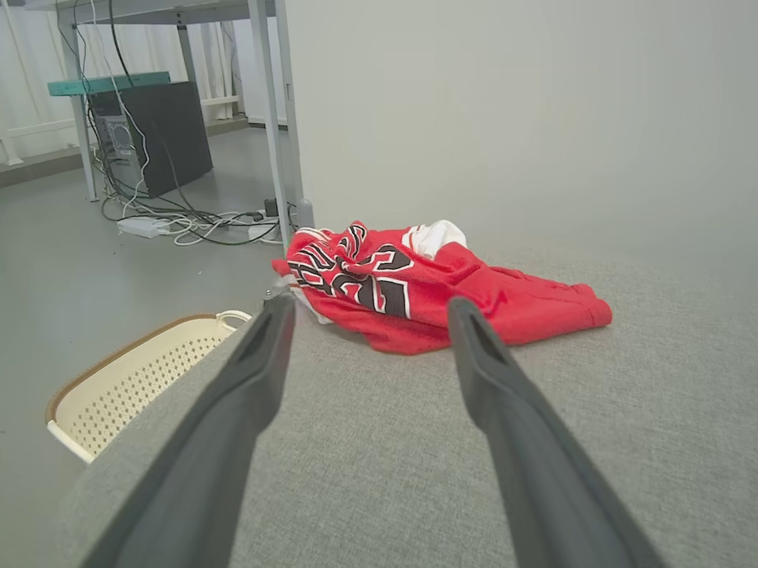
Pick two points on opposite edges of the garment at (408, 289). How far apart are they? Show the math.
Real size ≈ 24.8 cm
Edge pixels: (296, 282), (604, 302)
Size in the image = √((604 - 296)² + (302 - 282)²) = 309 px
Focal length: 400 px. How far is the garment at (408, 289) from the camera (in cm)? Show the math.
Distance from the camera = focal length × real size / size in the image = 400 × 24.8 / 309 = 32.1 cm
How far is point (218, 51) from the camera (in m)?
3.263
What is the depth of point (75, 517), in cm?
21.0
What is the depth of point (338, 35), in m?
0.768
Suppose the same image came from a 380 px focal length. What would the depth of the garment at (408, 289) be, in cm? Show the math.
Distance from the camera = focal length × real size / size in the image = 380 × 24.8 / 309 = 30.5 cm
